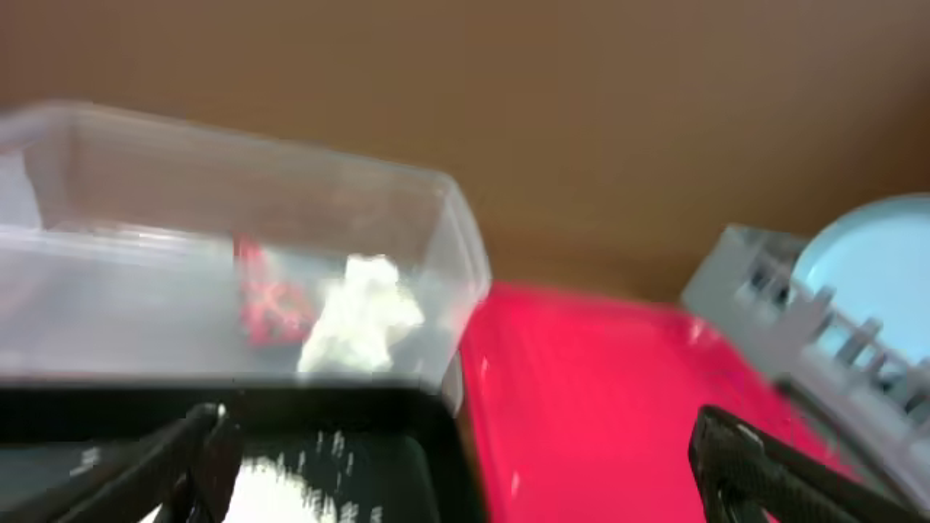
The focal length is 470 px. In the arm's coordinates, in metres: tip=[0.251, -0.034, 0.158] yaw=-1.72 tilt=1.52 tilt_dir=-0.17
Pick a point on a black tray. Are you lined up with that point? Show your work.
Black tray: at (404, 481)
Where the gripper would land if lowered vertically: below the image
Error right in the image ≈ 0.009 m
Error up in the image ≈ 0.109 m
Image right, in the arm's axes = (cos(yaw), sin(yaw)) = (cos(-1.72), sin(-1.72)) = (-0.149, -0.989)
Image up, in the arm's axes = (-sin(yaw), cos(yaw)) = (0.989, -0.149)
Move = error right × image right + error up × image up = 0.009 × (-0.149, -0.989) + 0.109 × (0.989, -0.149) = (0.106, -0.025) m
Goal = tip + move = (0.251, -0.034) + (0.106, -0.025) = (0.357, -0.059) m
Length of the move = √(0.106² + (-0.025)²) = 0.109 m
Lined up (within 0.02 m)? 0.109 ≥ 0.02, so no
